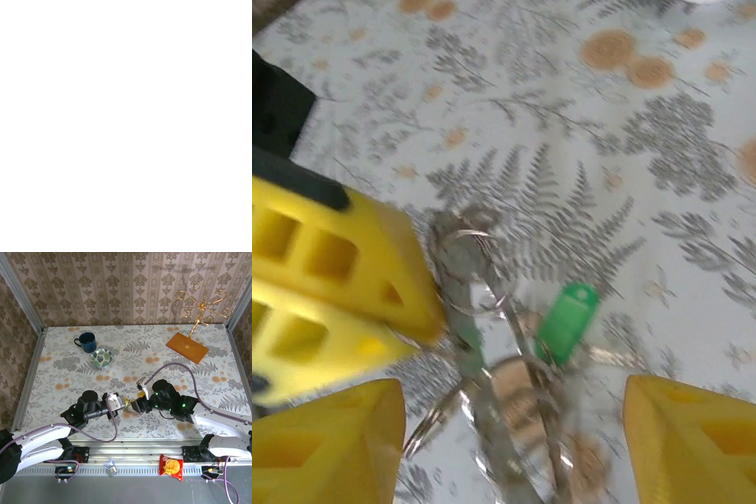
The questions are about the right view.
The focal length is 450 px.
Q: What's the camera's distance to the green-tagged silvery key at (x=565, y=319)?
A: Estimated at 24.3 centimetres.
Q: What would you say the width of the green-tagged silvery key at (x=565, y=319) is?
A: 2.1 centimetres, roughly.
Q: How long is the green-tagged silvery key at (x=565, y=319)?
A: 4.8 centimetres.
